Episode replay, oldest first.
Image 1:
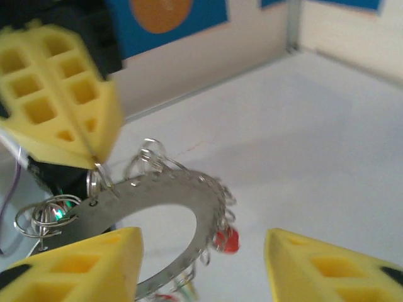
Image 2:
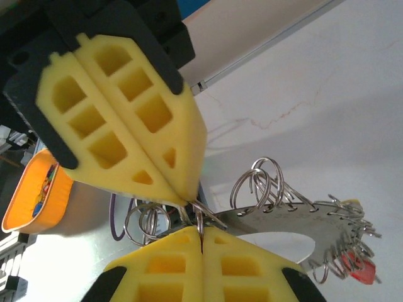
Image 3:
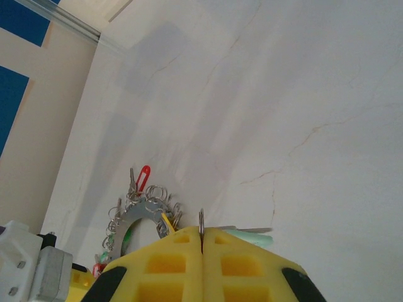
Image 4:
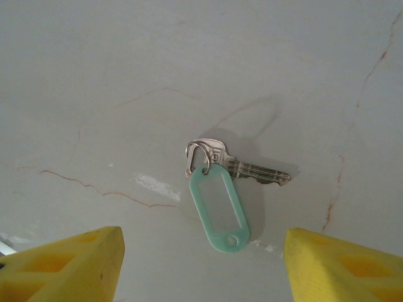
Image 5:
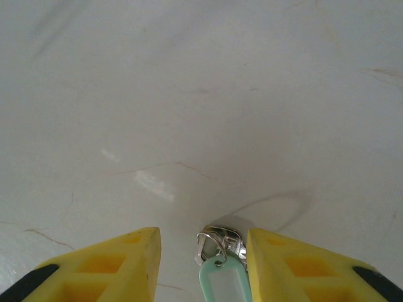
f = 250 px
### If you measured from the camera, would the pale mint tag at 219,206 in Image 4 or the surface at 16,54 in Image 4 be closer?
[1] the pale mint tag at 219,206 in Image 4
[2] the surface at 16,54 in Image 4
1

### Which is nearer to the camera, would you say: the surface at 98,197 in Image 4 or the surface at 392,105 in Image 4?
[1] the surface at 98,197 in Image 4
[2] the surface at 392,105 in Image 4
2

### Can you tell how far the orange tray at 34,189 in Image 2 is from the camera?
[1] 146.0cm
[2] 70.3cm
2

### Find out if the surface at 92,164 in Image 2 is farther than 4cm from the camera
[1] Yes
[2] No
1

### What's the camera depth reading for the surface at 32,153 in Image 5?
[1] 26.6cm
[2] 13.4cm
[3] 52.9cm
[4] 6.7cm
2

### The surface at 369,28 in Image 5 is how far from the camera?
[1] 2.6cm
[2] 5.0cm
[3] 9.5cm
3

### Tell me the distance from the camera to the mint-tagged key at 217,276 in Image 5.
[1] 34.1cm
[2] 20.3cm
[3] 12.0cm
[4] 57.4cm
3

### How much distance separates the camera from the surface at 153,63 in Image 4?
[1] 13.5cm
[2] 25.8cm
1

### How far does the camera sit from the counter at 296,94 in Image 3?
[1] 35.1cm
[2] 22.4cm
2

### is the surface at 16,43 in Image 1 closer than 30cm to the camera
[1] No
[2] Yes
2

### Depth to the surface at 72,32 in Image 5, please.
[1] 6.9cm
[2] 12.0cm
2

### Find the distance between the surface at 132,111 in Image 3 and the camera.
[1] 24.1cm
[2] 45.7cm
2

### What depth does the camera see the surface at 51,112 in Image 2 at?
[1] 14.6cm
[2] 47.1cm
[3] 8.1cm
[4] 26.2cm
3

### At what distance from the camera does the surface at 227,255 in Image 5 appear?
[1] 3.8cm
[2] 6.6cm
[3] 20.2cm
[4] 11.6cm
4

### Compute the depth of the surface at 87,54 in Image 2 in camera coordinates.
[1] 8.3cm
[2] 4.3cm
1

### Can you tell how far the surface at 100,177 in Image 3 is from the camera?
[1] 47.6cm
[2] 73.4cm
1

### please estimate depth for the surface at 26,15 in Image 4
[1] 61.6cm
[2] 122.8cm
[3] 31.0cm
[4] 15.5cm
4

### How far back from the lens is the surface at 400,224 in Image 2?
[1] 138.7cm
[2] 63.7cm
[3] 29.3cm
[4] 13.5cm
3

